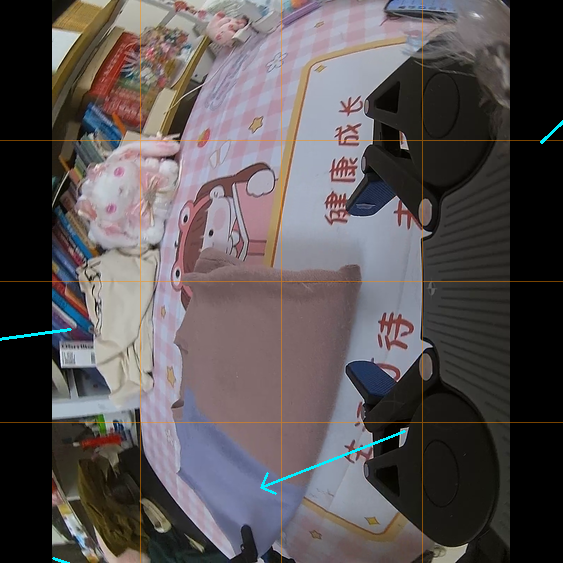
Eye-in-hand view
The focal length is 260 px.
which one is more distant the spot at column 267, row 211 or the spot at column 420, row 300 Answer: The spot at column 267, row 211.
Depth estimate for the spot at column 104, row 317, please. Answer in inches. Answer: 17.0 inches.
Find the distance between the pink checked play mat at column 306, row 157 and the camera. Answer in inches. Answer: 9.4 inches.
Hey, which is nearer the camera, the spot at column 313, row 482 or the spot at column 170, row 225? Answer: The spot at column 313, row 482.
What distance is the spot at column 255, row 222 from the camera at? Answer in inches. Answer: 10.9 inches.
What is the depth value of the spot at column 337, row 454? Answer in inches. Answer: 7.8 inches.
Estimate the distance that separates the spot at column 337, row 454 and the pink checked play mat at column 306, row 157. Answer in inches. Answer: 11.1 inches.
